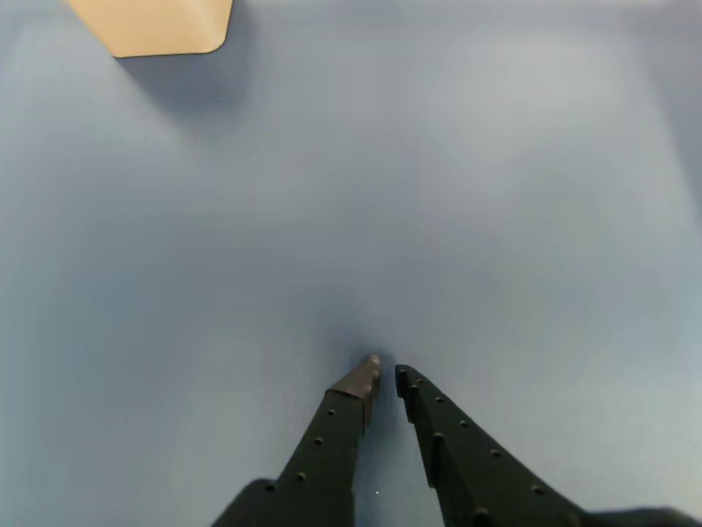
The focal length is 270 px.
The distance from the spot at pixel (155, 490) to the container at (153, 23) is 0.25 metres.
The actual distance between the spot at pixel (364, 403) and the spot at pixel (179, 56) is close to 0.23 metres.
Between the spot at pixel (155, 490) and the container at (153, 23), the more distant from the lens is the container at (153, 23).
Checking the spot at pixel (91, 130) against the spot at pixel (165, 495), the one with less depth is the spot at pixel (165, 495).
distance from the spot at pixel (473, 251) to the spot at pixel (91, 130) is roughly 0.24 metres
